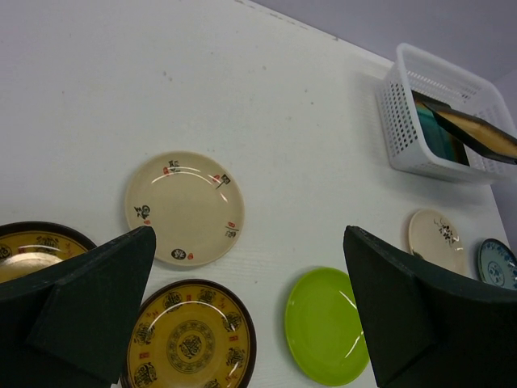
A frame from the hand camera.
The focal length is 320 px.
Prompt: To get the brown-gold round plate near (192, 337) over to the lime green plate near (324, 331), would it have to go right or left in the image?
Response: right

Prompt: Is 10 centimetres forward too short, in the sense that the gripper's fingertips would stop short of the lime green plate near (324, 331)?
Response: no

